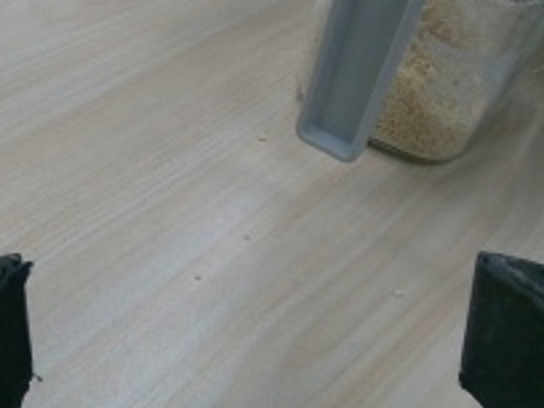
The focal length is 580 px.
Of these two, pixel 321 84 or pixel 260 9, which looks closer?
pixel 321 84

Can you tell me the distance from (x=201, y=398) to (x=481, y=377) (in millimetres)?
76

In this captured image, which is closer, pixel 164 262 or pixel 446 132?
pixel 164 262

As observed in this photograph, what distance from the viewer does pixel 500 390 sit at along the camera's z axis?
92 mm

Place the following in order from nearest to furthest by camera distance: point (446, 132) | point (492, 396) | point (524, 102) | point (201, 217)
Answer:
point (492, 396) < point (201, 217) < point (446, 132) < point (524, 102)

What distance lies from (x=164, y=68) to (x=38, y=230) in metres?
0.092

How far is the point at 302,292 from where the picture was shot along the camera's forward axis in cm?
17.4

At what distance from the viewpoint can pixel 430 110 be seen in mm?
202

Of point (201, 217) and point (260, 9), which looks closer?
point (201, 217)

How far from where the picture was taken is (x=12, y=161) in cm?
18.8

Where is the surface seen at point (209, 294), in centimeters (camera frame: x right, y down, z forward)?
(-1.9, 2.7, 16.8)

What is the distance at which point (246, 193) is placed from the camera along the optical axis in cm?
19.7

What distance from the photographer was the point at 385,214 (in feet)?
0.658

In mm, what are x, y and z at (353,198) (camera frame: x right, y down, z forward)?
(27, -2, 203)

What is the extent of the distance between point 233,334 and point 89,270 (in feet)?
0.153

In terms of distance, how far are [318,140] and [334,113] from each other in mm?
11

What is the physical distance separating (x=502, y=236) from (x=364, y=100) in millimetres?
74

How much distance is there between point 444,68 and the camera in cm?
19.1

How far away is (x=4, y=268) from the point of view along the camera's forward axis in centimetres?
8.5

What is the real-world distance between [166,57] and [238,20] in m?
0.044

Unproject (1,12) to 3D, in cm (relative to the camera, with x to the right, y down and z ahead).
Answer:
(-11.7, -8.3, 24.2)

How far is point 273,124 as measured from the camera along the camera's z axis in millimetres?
222

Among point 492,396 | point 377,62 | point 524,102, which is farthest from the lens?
point 524,102
